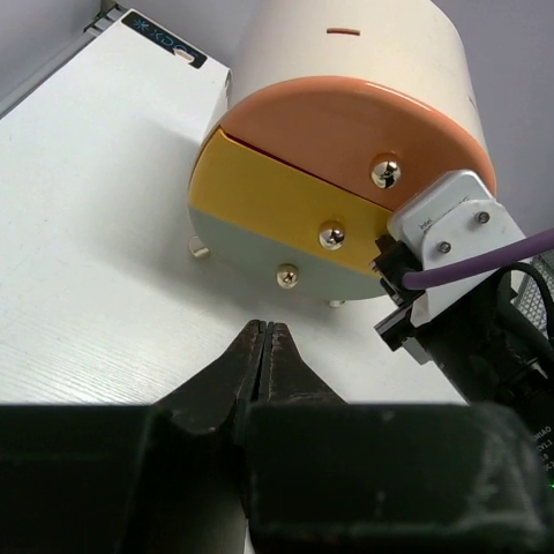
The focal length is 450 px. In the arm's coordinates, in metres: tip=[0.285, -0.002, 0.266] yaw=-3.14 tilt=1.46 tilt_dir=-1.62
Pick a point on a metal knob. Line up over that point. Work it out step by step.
Metal knob: at (386, 173)
Where the gripper would land: (126, 462)
Gap right in the image ≈ 0.099 m
Gap up in the image ≈ 0.154 m
Image right, in the arm's axes = (cos(yaw), sin(yaw)) = (cos(-3.14), sin(-3.14)) = (-1.000, -0.002)
Image up, in the arm's axes = (-sin(yaw), cos(yaw)) = (0.002, -1.000)
Move = gap right × image right + gap up × image up = 0.099 × (-1.000, -0.002) + 0.154 × (0.002, -1.000) = (-0.099, -0.154) m
New position = tip + move = (0.285, -0.002) + (-0.099, -0.154) = (0.186, -0.156) m
Length of the move = √((-0.099)² + (-0.154)²) = 0.183 m
Lined up to begin with (within 0.02 m)? 0.183 ≥ 0.02, so no
